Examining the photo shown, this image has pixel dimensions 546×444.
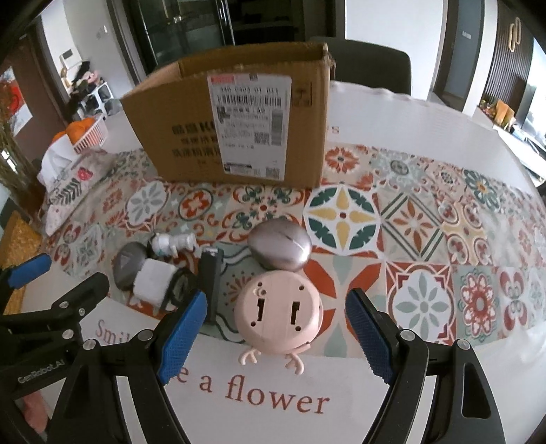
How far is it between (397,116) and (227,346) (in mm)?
490

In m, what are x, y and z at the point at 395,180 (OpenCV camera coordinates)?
(0.168, -0.059, 0.259)

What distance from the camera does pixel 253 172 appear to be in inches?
9.89

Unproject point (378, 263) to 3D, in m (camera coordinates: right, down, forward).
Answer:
(0.107, 0.041, 0.198)

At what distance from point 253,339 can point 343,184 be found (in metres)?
0.207

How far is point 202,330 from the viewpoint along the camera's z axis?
17.9cm

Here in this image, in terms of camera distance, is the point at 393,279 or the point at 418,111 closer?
the point at 393,279

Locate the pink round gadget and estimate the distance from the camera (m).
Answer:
[278, 316], 0.149 m

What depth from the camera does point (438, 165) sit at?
273 mm

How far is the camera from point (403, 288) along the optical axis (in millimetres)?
180

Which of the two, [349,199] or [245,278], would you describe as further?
[349,199]

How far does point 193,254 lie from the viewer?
0.742 ft

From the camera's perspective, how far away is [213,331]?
178 mm

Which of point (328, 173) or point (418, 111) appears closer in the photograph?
point (328, 173)

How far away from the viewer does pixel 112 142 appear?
1.471ft

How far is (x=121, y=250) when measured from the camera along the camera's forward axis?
0.683ft

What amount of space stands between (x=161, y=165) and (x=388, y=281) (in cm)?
31.7

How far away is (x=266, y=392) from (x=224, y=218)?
0.624ft
